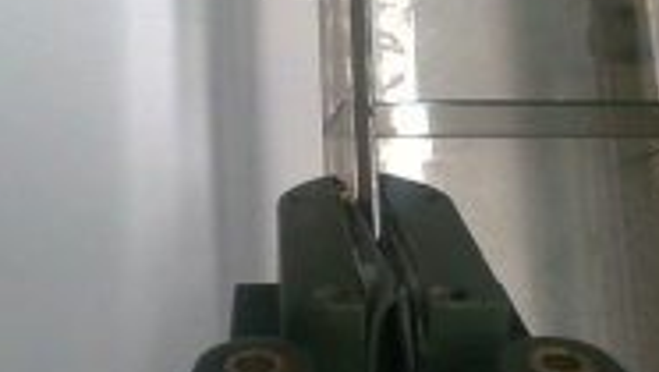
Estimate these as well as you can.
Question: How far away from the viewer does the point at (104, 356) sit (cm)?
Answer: About 14.6 cm.

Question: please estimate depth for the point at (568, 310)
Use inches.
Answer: Maybe 6.4 in.

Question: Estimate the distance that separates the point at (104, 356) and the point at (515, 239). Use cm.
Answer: About 8.7 cm.

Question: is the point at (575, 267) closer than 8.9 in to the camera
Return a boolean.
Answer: True

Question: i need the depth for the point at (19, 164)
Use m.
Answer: I'd say 0.149 m.

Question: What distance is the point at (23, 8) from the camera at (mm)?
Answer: 154 mm.

